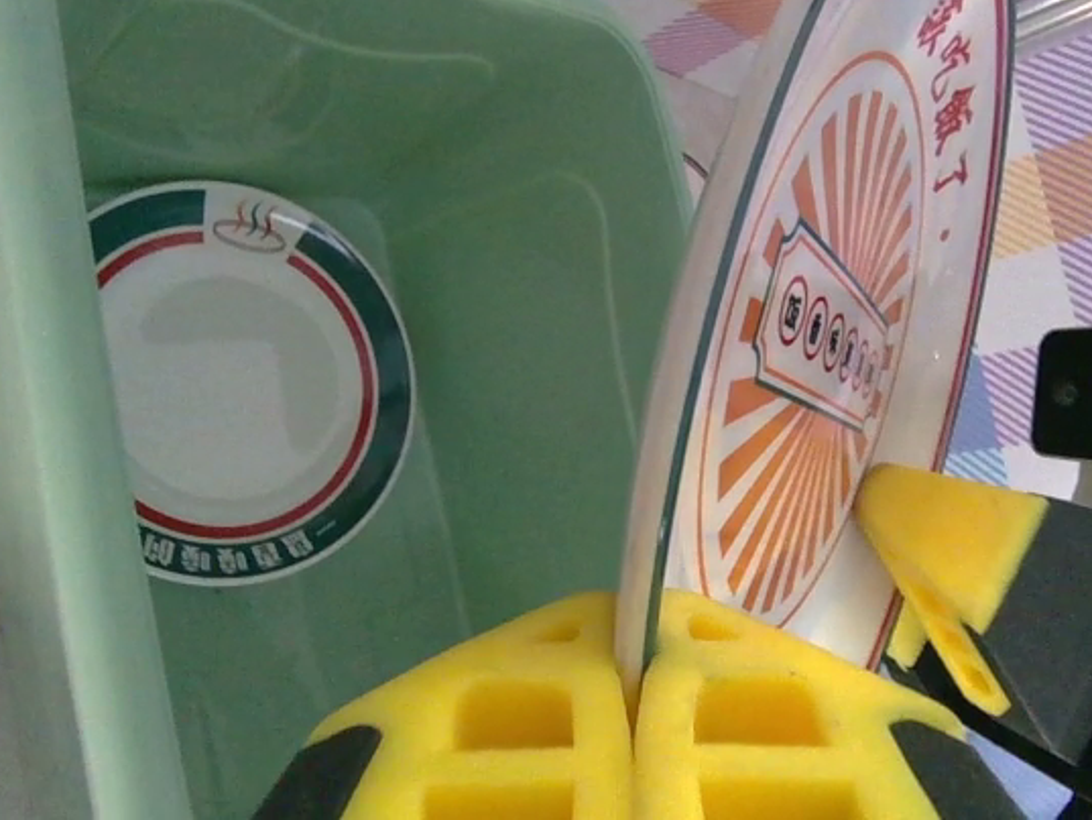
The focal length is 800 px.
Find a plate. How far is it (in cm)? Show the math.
Pixel: (263, 377)
Edges: (231, 184), (295, 571)
Size in the image = √((295 − 231)² + (571 − 184)²) = 392 px
Real size ≈ 18.1 cm
Depth = focal length × real size ÷ size in the image = 800 × 18.1 ÷ 392 = 36.9 cm
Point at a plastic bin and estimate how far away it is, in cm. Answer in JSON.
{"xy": [192, 25], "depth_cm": 24.5}
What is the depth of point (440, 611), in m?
0.43
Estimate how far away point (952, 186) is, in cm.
18.6
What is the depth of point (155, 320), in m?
0.34
